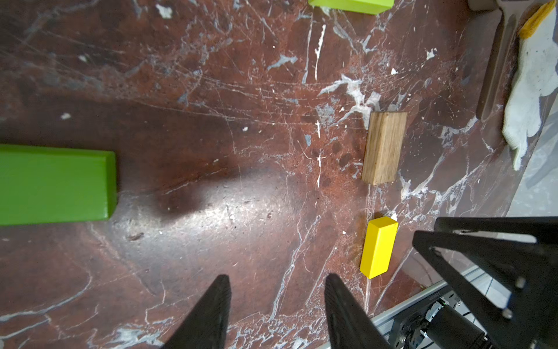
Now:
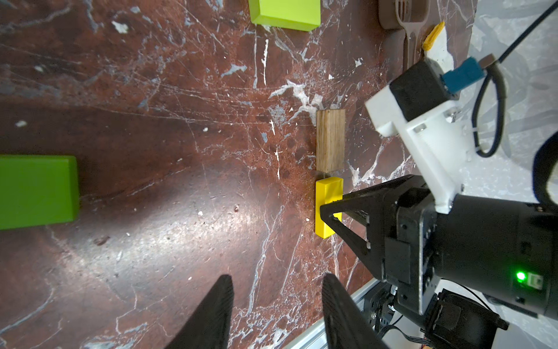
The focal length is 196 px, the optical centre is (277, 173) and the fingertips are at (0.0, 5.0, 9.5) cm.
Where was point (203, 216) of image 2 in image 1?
[234, 220]
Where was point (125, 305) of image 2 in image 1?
[154, 299]
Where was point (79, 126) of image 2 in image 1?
[119, 120]
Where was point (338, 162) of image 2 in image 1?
[389, 173]
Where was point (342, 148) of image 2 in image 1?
[397, 158]
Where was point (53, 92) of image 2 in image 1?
[95, 84]
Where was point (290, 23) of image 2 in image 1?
[355, 4]
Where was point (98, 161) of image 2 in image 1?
[135, 158]
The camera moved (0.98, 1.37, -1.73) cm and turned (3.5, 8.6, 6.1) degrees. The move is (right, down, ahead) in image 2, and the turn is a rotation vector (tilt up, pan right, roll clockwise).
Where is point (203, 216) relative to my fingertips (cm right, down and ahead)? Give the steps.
In image 1: (234, 220)
Lens distortion: small
Without the rotation = (234, 220) rotated by (-3.5, -8.6, -6.1) degrees = (207, 242)
Shift in y = 242 - 216 = 26 px
Pixels from centre = 242 - 173 = 69 px
Depth = (focal length * move down - pixels from centre * move ahead) / shift = (196 * 1.37 - 69 * (-1.73)) / 26 = (268.52 - (-119.37)) / 26 = 387.89 / 26 = 14.9 cm
Right of the camera ~ -5.7 cm
Down from the camera ~ 3.0 cm
Offset = (right, down, depth) - fingertips = (-5.7, 3.0, 14.9) - (0.0, 5.0, 9.5) = (-5.7, -2.0, 5.4) cm
Between the fingers? no
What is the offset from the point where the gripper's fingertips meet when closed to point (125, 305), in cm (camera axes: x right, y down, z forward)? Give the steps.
In image 1: (154, 299)
Lens distortion: small
Without the rotation = (154, 299) rotated by (-3.5, -8.6, -6.1) degrees = (119, 349)
Shift in y = 349 - 305 = 44 px
Pixels from centre = 349 - 173 = 176 px
Depth = (focal length * move down - pixels from centre * move ahead) / shift = (196 * 1.37 - 176 * (-1.73)) / 44 = (268.52 - (-304.48)) / 44 = 573 / 44 = 13.0 cm
Right of the camera ~ -10.2 cm
Down from the camera ~ 8.2 cm
Offset = (right, down, depth) - fingertips = (-10.2, 8.2, 13.0) - (0.0, 5.0, 9.5) = (-10.2, 3.2, 3.5) cm
Between the fingers? no
